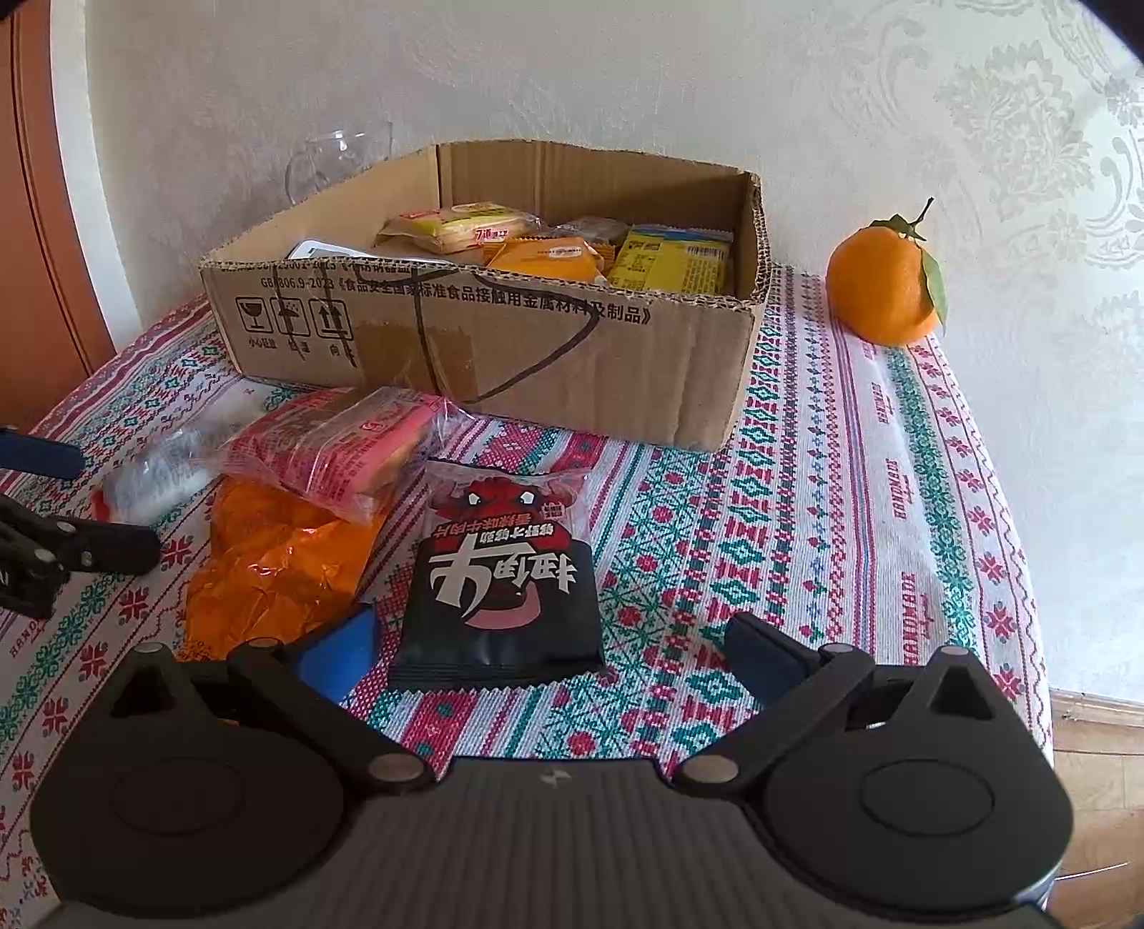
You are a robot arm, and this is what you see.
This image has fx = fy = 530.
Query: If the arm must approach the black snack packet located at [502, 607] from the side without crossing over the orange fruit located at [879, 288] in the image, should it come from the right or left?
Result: left
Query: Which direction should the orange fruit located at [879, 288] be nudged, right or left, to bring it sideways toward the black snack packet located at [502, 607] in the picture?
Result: left
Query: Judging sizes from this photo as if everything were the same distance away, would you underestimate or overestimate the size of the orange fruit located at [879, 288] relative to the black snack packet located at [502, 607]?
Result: underestimate
